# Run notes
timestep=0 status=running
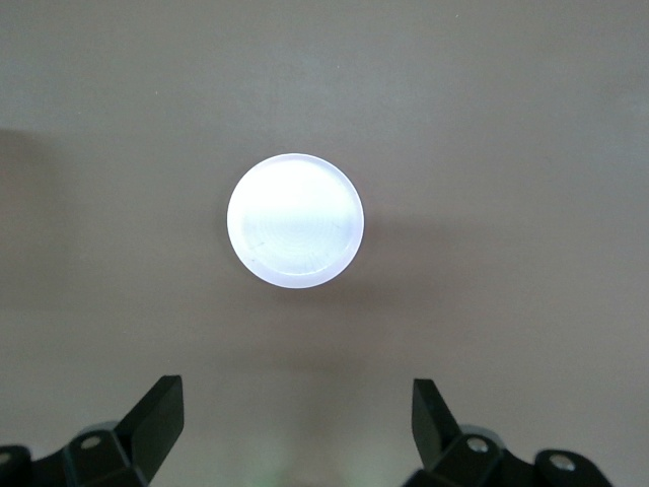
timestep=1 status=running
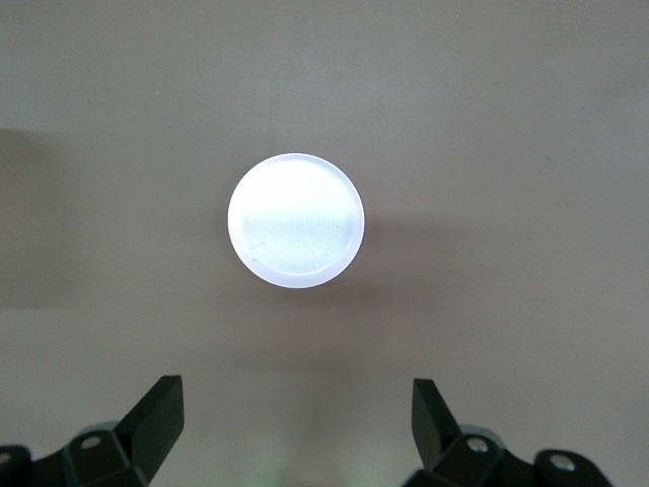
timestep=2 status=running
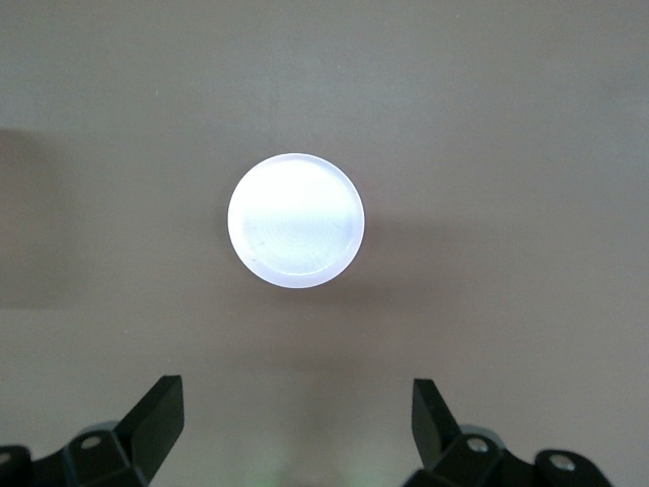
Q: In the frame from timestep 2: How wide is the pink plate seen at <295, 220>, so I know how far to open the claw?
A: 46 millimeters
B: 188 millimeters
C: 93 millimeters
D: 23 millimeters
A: B
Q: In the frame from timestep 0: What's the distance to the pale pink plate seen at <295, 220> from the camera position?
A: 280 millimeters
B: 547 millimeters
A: B
